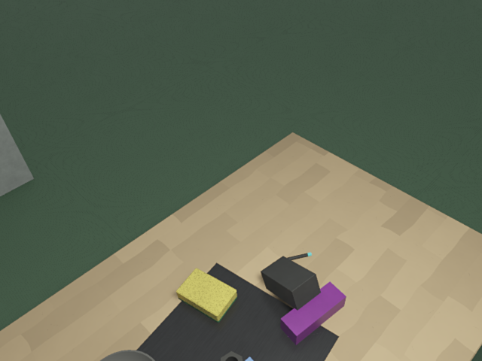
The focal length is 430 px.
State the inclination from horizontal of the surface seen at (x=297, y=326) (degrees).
0
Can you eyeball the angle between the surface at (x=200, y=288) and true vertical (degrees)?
90
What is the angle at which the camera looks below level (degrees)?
43
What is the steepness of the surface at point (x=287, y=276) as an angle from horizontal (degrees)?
23
